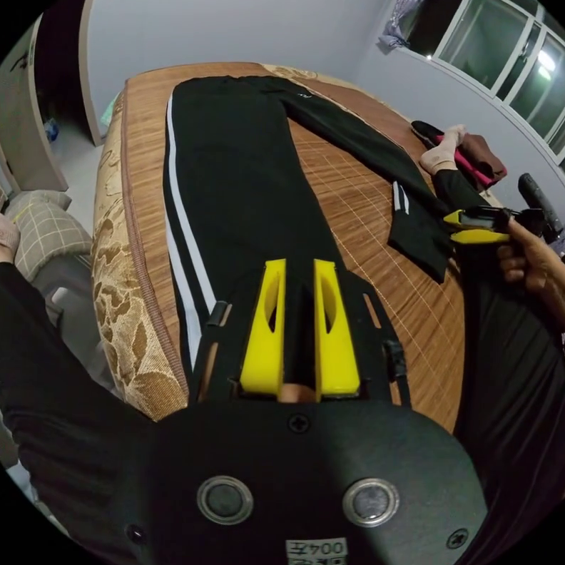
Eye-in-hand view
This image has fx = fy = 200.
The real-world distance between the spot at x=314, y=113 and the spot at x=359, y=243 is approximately 49.4 cm.
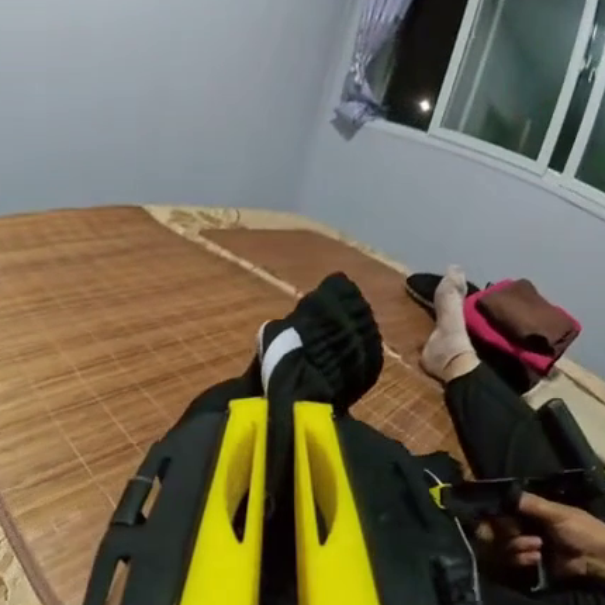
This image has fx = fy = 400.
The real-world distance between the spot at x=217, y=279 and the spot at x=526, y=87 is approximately 245.6 cm.
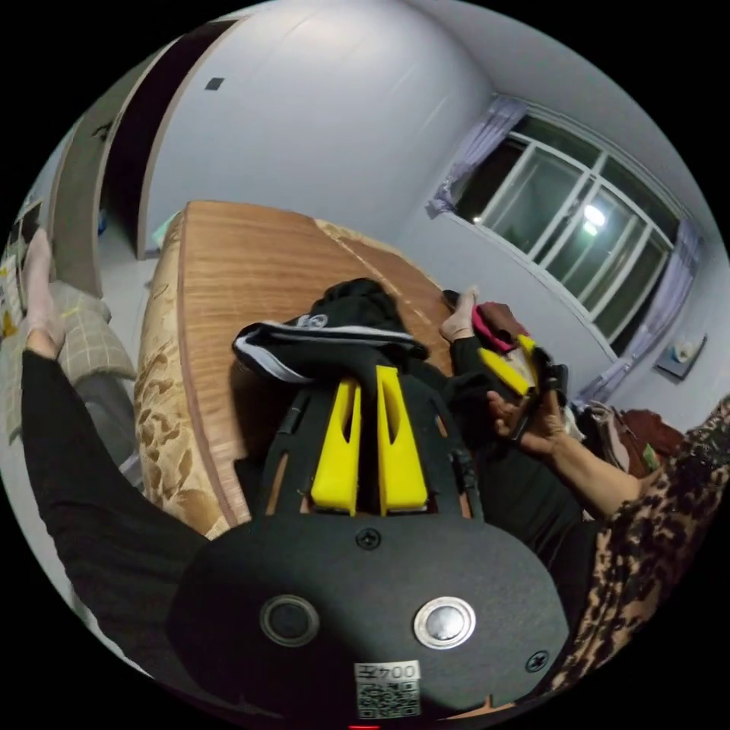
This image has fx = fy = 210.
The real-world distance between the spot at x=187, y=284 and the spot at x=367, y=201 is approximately 246.3 cm.
